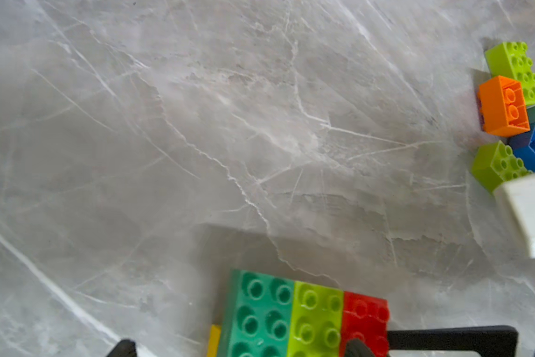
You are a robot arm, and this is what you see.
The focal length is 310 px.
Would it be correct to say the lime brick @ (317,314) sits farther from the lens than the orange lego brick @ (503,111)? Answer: no
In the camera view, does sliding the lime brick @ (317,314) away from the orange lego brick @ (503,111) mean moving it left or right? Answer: left
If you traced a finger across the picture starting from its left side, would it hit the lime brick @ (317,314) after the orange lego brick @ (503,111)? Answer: no
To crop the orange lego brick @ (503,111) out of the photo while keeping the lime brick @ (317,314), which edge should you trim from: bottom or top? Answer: top
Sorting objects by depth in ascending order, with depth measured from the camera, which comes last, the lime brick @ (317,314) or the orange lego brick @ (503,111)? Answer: the orange lego brick
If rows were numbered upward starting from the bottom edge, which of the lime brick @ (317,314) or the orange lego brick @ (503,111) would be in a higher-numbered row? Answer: the orange lego brick
